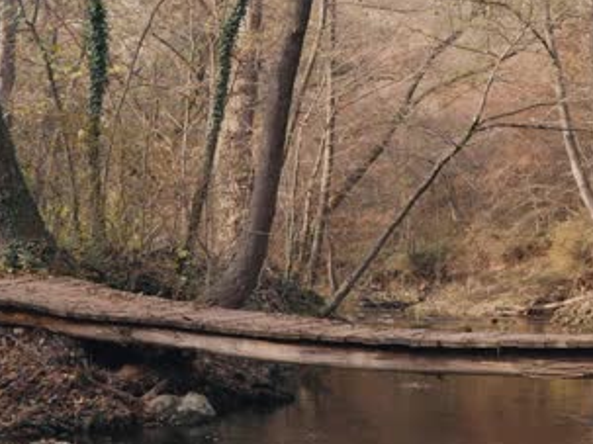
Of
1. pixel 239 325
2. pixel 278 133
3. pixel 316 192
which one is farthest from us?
pixel 316 192

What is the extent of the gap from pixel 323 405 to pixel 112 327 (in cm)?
336

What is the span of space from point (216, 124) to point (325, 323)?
19.1ft

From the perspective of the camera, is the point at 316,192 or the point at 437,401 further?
the point at 316,192

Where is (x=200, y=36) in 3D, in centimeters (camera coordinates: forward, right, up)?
(1786, -169, 333)

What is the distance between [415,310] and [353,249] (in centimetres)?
448

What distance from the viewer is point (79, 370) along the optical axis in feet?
35.6

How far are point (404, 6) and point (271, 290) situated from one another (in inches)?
237

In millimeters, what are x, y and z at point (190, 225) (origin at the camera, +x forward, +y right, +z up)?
(14502, -1522, -61)

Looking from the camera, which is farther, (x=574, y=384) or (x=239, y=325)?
(x=574, y=384)

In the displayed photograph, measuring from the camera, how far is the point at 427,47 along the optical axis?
57.7 ft

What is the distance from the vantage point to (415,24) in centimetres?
1788

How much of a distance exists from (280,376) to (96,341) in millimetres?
3305

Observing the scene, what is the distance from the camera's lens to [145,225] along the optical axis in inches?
580

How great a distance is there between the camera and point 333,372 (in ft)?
54.9

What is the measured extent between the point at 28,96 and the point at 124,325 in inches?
360

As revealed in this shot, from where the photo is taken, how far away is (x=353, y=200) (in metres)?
30.6

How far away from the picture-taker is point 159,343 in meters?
10.3

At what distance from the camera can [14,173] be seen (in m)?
12.9

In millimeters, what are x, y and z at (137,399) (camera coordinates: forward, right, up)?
(11053, -1742, -1982)

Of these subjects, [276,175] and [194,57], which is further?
[194,57]

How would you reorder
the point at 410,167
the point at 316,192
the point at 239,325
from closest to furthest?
the point at 239,325 → the point at 316,192 → the point at 410,167

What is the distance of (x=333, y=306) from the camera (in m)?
14.6
